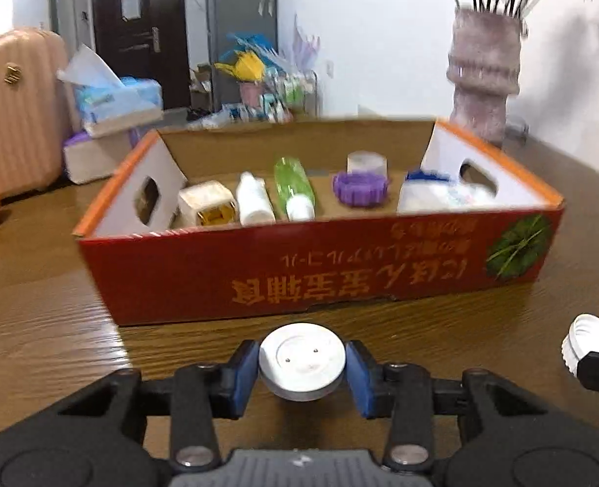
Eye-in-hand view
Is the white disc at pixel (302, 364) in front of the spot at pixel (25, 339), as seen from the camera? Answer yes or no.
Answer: Yes
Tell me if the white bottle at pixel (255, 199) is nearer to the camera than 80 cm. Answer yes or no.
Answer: Yes
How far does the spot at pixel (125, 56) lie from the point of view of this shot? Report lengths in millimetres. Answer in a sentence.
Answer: Looking through the camera, the spot at pixel (125, 56) is about 3735 mm away.
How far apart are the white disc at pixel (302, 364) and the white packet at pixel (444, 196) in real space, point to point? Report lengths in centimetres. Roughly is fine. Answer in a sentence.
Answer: distance from the white disc at pixel (302, 364) to the white packet at pixel (444, 196) is roughly 20 cm
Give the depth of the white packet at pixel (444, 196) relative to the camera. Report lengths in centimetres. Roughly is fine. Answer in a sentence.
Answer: The white packet at pixel (444, 196) lies at roughly 27 cm from the camera.
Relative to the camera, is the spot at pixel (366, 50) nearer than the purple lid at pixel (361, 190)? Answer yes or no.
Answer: No
